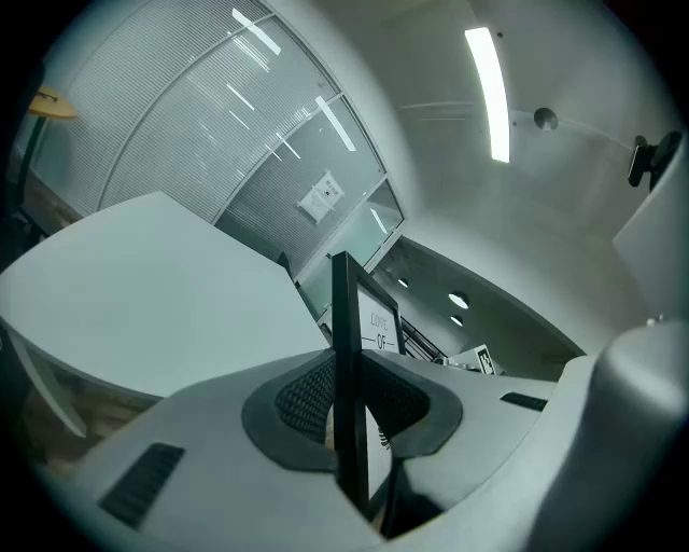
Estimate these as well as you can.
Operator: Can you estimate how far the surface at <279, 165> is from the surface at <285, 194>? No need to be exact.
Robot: 0.3 meters
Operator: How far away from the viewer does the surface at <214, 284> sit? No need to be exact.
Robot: 0.5 meters
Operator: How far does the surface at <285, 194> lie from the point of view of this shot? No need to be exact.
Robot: 1.5 meters
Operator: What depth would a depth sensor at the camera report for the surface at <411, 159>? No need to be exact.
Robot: 2.1 meters
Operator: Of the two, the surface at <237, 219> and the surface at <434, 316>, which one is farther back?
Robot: The surface at <434, 316>
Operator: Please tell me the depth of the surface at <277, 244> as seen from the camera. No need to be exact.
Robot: 1.7 meters
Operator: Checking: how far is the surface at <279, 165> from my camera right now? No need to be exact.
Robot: 1.3 meters
